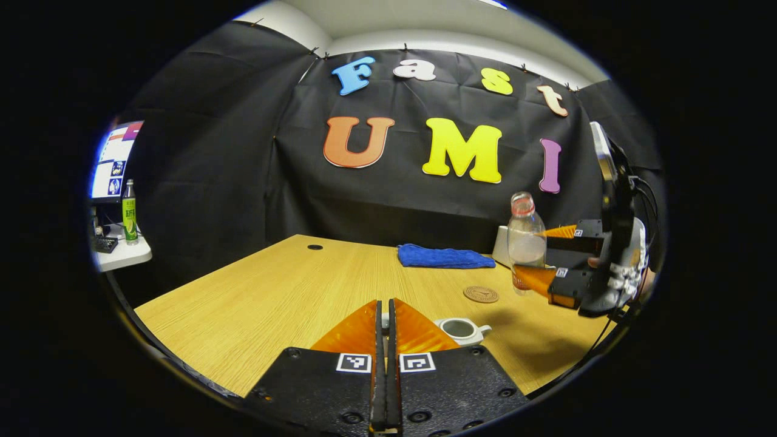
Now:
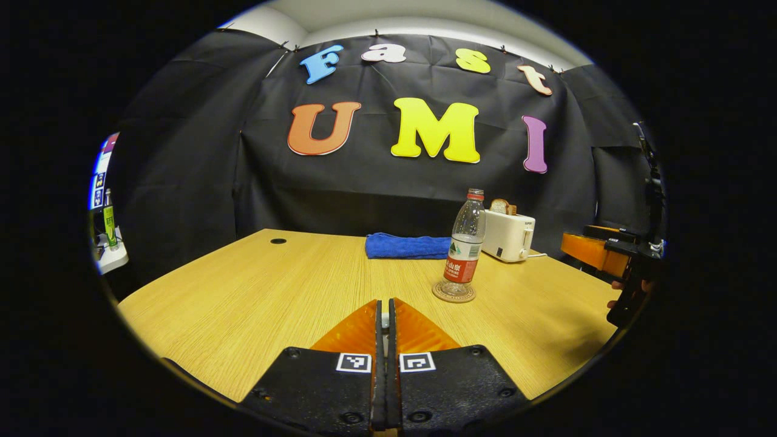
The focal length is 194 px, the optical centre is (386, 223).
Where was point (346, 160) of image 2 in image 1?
[381, 174]
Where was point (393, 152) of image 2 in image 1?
[424, 169]
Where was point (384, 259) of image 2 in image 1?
[418, 267]
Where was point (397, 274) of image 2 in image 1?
[431, 281]
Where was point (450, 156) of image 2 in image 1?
[475, 177]
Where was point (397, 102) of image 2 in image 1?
[429, 121]
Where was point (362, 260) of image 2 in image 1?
[398, 267]
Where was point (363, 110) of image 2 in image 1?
[397, 127]
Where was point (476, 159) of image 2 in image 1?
[498, 180]
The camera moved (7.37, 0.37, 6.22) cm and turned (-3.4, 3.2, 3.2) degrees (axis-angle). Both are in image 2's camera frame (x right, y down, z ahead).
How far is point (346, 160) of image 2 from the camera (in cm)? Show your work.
In image 1: (381, 174)
Lens distortion: too large to triangulate
Estimated depth ~ 70.3 cm
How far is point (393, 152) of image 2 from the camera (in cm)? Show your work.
In image 1: (424, 169)
Lens distortion: too large to triangulate
Estimated depth ~ 69.6 cm
